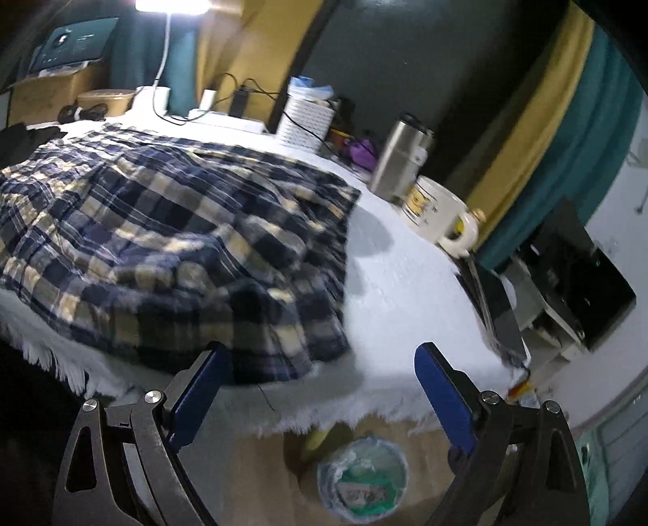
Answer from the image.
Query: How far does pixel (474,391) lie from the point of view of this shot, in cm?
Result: 6.9
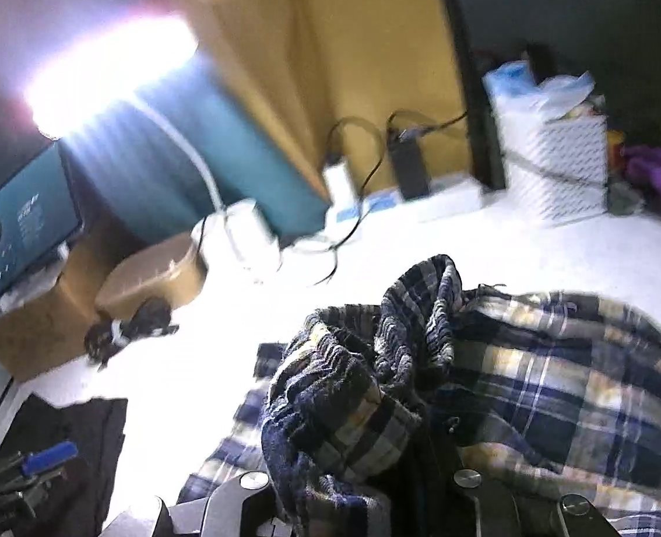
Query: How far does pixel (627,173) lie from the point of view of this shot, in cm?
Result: 32.6
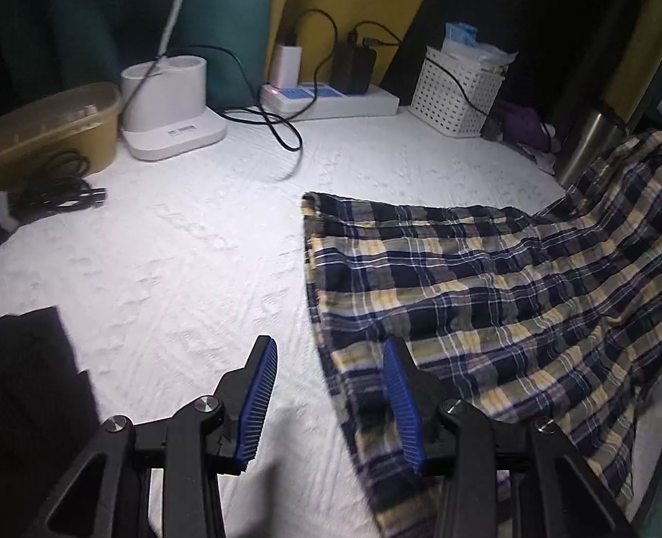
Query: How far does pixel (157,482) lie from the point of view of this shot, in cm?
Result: 9.8
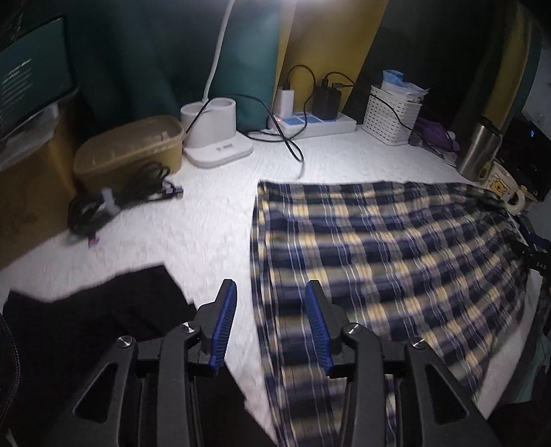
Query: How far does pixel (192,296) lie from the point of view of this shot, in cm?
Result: 17.0
